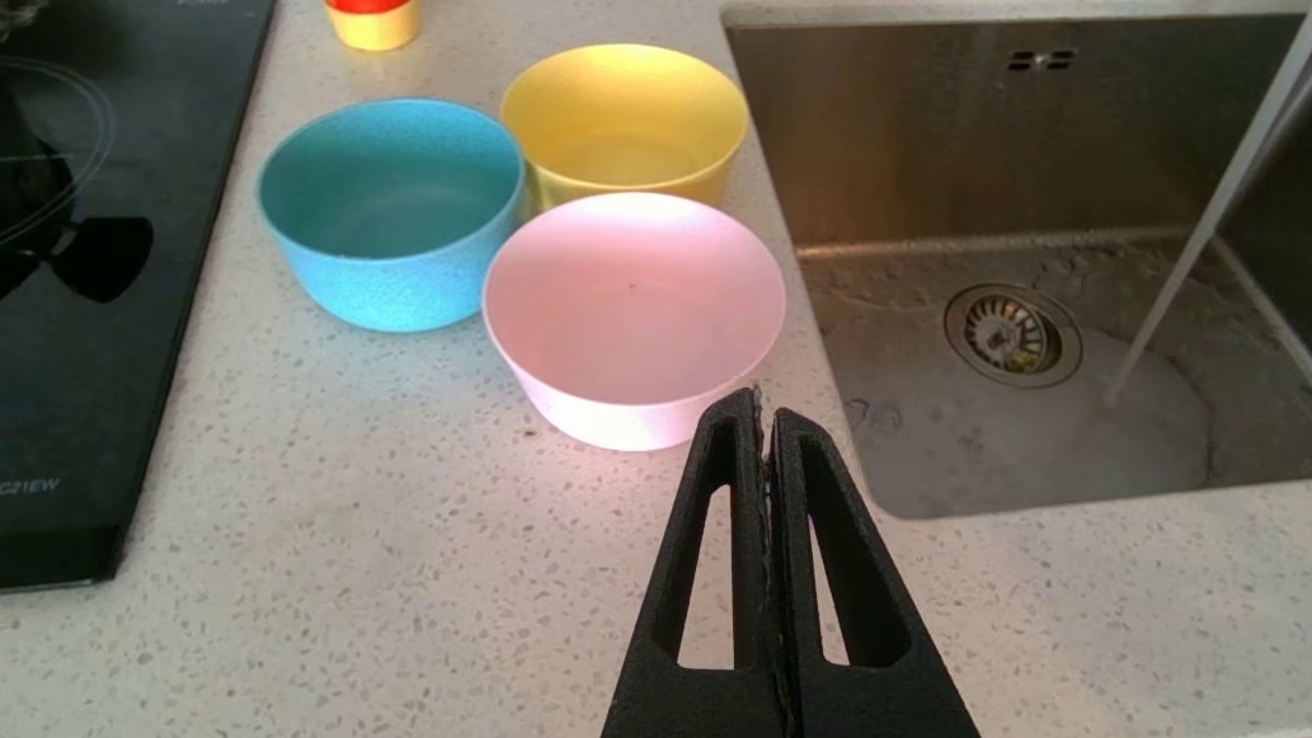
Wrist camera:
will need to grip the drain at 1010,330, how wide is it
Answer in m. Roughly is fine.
roughly 0.12 m
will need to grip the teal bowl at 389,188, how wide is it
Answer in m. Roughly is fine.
roughly 0.11 m
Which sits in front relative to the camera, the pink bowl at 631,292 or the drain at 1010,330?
the pink bowl
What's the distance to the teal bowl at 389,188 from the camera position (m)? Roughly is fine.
roughly 0.41 m
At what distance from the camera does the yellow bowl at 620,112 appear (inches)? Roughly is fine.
roughly 18 in
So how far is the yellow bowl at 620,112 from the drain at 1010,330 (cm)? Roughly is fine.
roughly 43 cm
